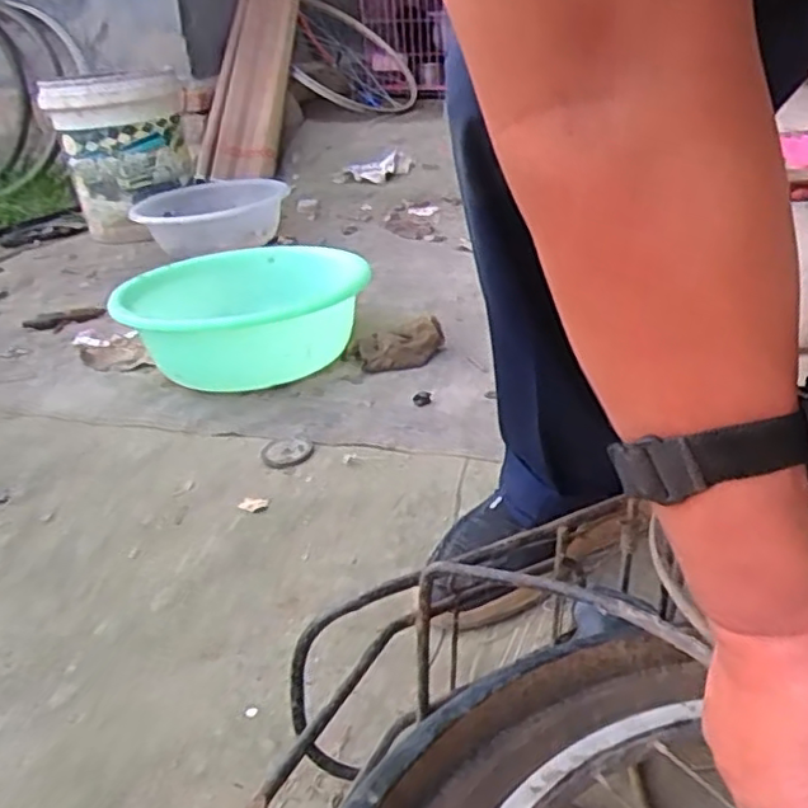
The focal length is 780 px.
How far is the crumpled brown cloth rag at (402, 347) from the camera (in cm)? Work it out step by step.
Edge pixels: (347, 354), (439, 322)
Real size ~ 14.1 cm
Apparent size = sqrt((439 - 347)**2 + (354 - 322)**2) = 97 px
Depth = focal length * real size / apparent size = 780 * 14.1 / 97 = 113.4 cm
